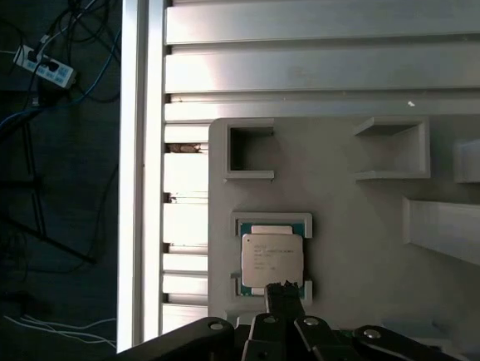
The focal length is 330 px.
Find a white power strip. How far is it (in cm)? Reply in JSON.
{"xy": [63, 76], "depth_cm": 112.1}
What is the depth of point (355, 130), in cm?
23.4
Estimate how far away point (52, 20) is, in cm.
115.0
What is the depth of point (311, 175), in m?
0.24
